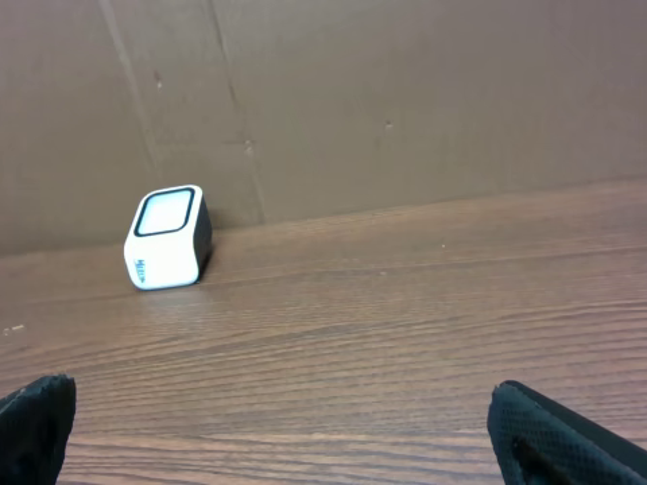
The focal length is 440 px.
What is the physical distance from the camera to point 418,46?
1.785 ft

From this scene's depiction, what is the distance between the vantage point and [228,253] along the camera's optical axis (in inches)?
23.18

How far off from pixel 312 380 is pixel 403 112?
0.378 meters

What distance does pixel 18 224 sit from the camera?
2.329ft

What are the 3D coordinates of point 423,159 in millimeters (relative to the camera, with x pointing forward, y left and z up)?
(609, -135, 113)

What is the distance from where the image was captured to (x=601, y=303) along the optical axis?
15.47 inches

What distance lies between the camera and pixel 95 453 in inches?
12.43

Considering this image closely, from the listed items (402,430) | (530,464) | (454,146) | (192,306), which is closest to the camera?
(530,464)

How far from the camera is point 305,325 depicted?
422mm

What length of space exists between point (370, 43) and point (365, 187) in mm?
190

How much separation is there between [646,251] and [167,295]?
19.92 inches

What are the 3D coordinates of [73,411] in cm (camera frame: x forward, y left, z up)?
(9.4, 5.7, -3.8)

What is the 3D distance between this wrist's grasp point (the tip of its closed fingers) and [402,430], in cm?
23.8

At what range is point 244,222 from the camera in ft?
2.207

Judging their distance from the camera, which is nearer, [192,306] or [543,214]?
[192,306]

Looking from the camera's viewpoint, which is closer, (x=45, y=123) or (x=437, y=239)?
(x=437, y=239)

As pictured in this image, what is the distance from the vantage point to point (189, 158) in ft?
2.070

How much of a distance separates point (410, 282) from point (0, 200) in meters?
0.687

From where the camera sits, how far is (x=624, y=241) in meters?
0.473

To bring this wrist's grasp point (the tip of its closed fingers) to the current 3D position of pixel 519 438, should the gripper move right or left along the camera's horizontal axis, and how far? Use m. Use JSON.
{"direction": "right", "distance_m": 0.047}

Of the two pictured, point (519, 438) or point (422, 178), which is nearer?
point (519, 438)

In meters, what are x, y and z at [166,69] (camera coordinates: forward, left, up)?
(0.574, 0.214, 0.236)

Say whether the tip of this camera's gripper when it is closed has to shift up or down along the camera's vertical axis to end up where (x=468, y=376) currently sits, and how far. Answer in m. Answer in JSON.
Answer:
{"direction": "down", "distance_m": 0.066}

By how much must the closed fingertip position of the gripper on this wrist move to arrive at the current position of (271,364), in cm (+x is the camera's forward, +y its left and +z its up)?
(28.5, 3.6, -7.2)

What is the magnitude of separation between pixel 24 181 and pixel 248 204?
378 mm

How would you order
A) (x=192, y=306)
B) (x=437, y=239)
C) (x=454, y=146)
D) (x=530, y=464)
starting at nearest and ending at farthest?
(x=530, y=464) → (x=192, y=306) → (x=437, y=239) → (x=454, y=146)

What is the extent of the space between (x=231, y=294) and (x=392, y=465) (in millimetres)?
272
